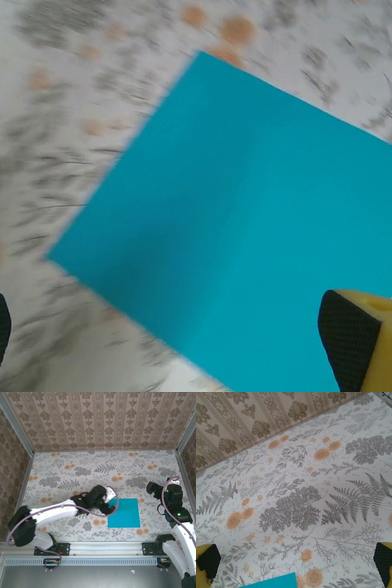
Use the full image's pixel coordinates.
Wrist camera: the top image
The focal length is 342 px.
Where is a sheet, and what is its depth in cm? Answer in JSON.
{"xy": [249, 226], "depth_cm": 22.4}
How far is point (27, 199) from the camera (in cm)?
23.8
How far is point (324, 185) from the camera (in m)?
0.231
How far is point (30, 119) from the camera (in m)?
0.259
